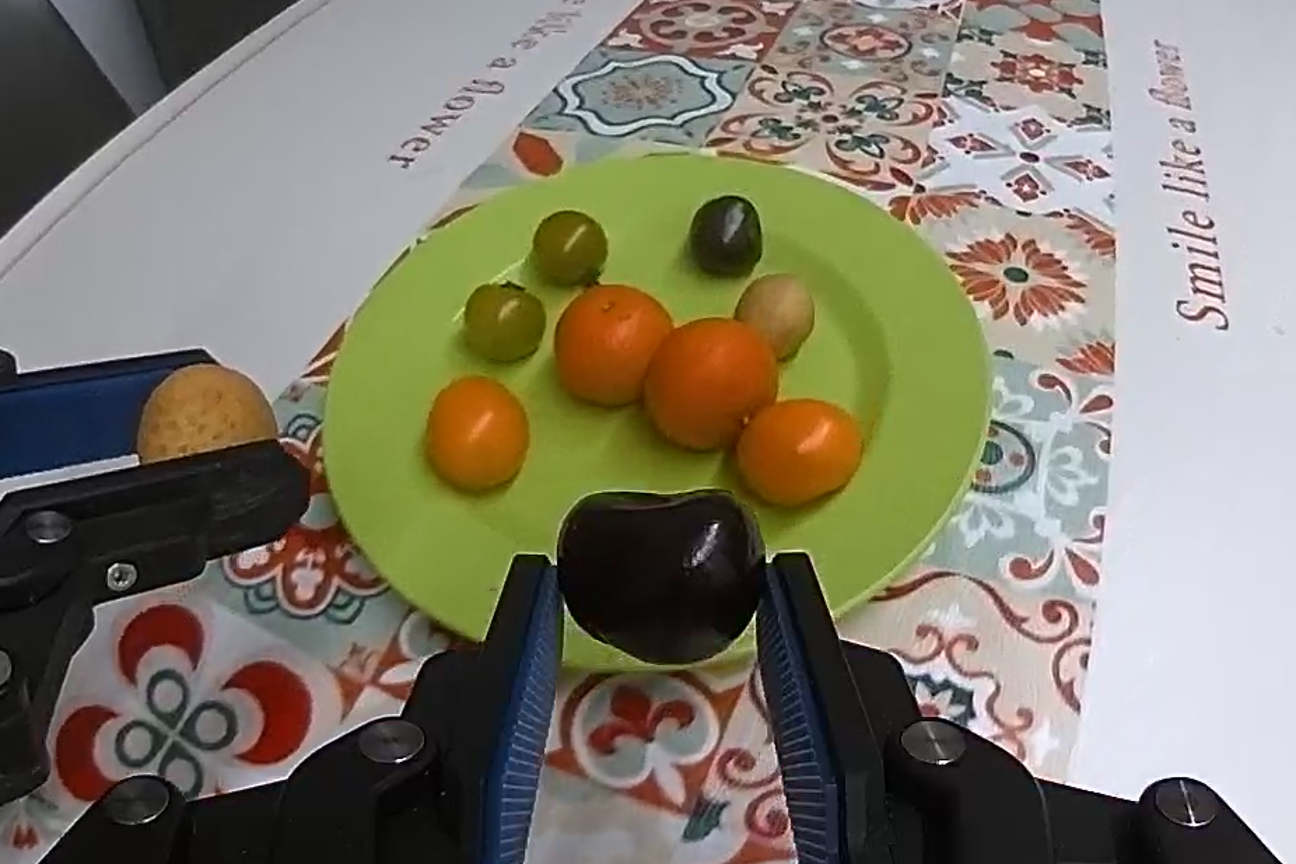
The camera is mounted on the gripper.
For the dark fruit at pixel x=658, y=572, the width is 2.8 cm.
The straight-line distance between the dark fruit at pixel x=658, y=572 and the green plate at pixel x=899, y=350 is 18.6 cm.
